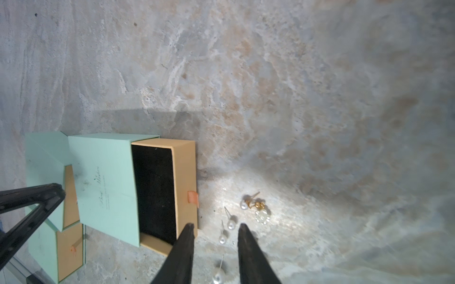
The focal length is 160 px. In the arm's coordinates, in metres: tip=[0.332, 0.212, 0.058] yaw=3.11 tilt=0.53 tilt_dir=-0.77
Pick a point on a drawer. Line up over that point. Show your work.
Drawer: pixel (183, 172)
Where the gripper would land: (239, 199)
Error right in the image ≈ -0.041 m
Error up in the image ≈ 0.024 m
Image right, in the arm's axes = (cos(yaw), sin(yaw)) = (cos(3.11), sin(3.11)) = (-1.000, 0.032)
Image up, in the arm's axes = (-sin(yaw), cos(yaw)) = (-0.032, -1.000)
Move = error right × image right + error up × image up = -0.041 × (-1.000, 0.032) + 0.024 × (-0.032, -1.000) = (0.040, -0.025) m
Goal = tip + move = (0.332, 0.212) + (0.040, -0.025) = (0.372, 0.187) m
Distance to move = √(0.040² + (-0.025)²) = 0.047 m
Lined up to begin with (within 0.02 m)? 0.047 ≥ 0.02, so no
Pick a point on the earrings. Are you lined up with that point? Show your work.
Earrings: pixel (231, 224)
Where the gripper would land: (239, 199)
Error right in the image ≈ -0.006 m
Error up in the image ≈ -0.021 m
Image right, in the arm's axes = (cos(yaw), sin(yaw)) = (cos(3.11), sin(3.11)) = (-1.000, 0.032)
Image up, in the arm's axes = (-sin(yaw), cos(yaw)) = (-0.032, -1.000)
Move = error right × image right + error up × image up = -0.006 × (-1.000, 0.032) + (-0.021) × (-0.032, -1.000) = (0.007, 0.021) m
Goal = tip + move = (0.332, 0.212) + (0.007, 0.021) = (0.339, 0.233) m
Distance to move = √(0.007² + 0.021²) = 0.022 m
Lined up (within 0.02 m)? 0.022 ≥ 0.02, so no
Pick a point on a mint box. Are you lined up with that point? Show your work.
Mint box: pixel (106, 186)
Where the gripper would land: (239, 199)
Error right in the image ≈ -0.119 m
Error up in the image ≈ 0.004 m
Image right, in the arm's axes = (cos(yaw), sin(yaw)) = (cos(3.11), sin(3.11)) = (-1.000, 0.032)
Image up, in the arm's axes = (-sin(yaw), cos(yaw)) = (-0.032, -1.000)
Move = error right × image right + error up × image up = -0.119 × (-1.000, 0.032) + 0.004 × (-0.032, -1.000) = (0.119, -0.008) m
Goal = tip + move = (0.332, 0.212) + (0.119, -0.008) = (0.451, 0.204) m
Distance to move = √(0.119² + (-0.008)²) = 0.119 m
Lined up (within 0.02 m)? 0.119 ≥ 0.02, so no
